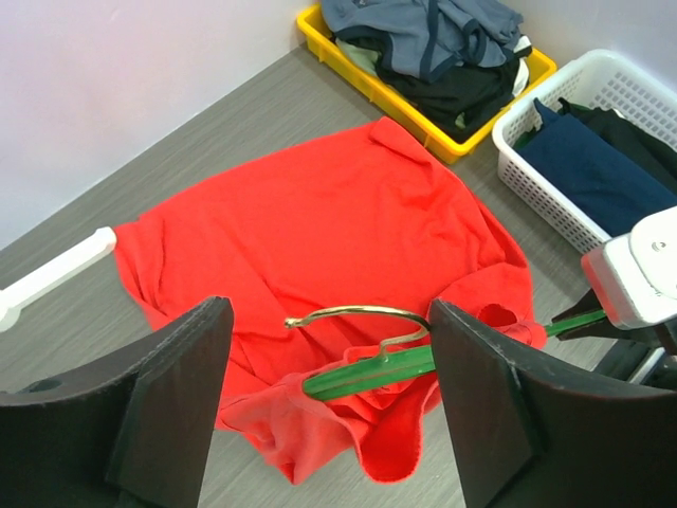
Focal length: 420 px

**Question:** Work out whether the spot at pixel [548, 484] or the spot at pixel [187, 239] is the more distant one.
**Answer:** The spot at pixel [187, 239].

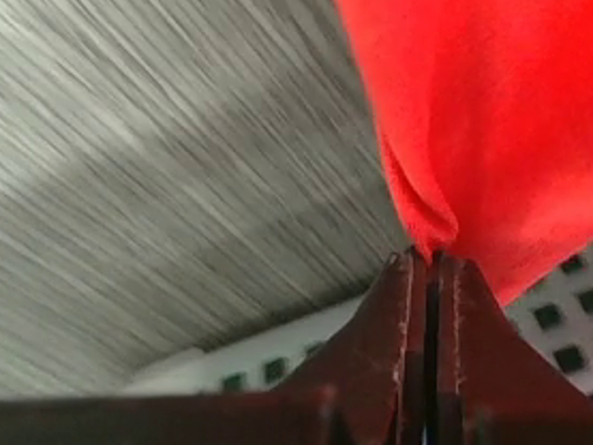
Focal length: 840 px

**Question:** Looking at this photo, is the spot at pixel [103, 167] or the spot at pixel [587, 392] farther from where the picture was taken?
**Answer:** The spot at pixel [103, 167].

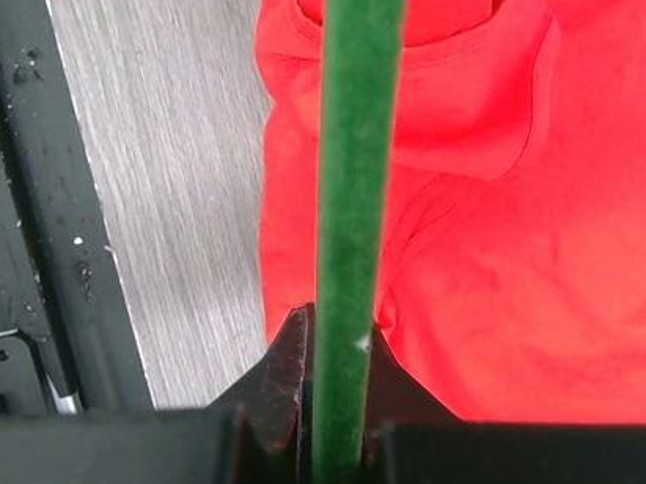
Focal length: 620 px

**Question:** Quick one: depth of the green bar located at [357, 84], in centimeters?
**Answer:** 5.3 centimetres.

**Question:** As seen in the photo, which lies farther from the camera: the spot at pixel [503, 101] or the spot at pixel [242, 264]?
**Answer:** The spot at pixel [242, 264].

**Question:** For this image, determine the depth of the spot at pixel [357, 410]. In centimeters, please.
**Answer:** 7.1 centimetres.

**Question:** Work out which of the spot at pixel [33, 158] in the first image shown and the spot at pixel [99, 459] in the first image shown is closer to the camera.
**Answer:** The spot at pixel [99, 459] in the first image shown.

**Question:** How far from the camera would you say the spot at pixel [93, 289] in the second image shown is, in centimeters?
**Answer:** 20.6 centimetres.

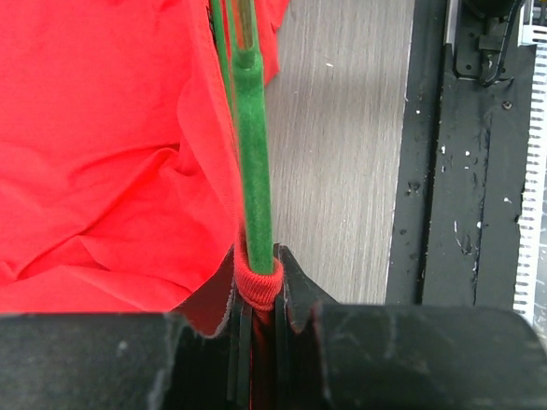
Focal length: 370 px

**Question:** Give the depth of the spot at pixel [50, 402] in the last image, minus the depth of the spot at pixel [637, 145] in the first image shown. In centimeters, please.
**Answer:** -53.9 centimetres.

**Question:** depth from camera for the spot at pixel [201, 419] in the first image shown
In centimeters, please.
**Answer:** 11.4 centimetres.

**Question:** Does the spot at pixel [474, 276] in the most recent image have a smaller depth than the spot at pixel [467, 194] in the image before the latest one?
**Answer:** No.

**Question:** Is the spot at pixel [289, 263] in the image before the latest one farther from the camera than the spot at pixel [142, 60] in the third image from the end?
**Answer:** Yes.

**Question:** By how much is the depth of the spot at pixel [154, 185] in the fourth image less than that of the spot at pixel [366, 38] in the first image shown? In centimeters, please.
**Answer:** 18.8 centimetres.

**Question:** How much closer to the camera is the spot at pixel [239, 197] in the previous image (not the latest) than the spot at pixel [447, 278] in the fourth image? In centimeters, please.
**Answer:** 8.7 centimetres.

